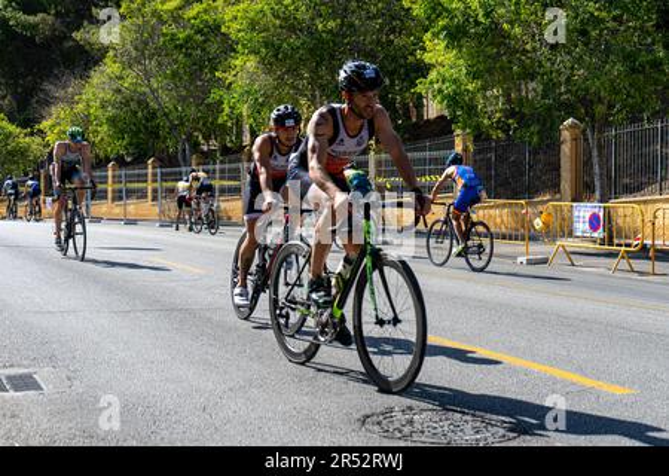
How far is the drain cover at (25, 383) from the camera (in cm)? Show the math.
Edges: (4, 383), (39, 381)
Real size ≈ 24.3 cm
Apparent size = √((39 − 4)² + (383 − 381)²) = 35 px
Focal length ≈ 910 px
Distance from the camera = focal length × real size ÷ apparent size = 910 × 24.3 ÷ 35 = 631.8 cm
